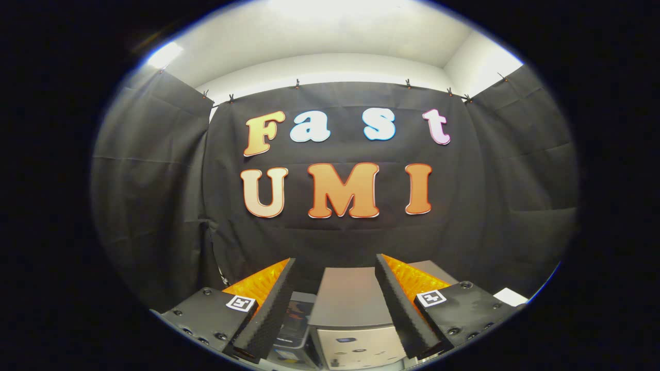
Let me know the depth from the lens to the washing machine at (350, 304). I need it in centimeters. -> 34.5 centimeters
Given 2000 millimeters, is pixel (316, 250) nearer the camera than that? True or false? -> true
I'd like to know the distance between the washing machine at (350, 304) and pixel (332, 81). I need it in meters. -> 1.427 meters
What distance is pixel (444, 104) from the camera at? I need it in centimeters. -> 89.2 centimeters
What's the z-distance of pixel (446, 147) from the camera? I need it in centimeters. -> 86.7 centimeters
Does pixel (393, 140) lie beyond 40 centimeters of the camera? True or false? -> true
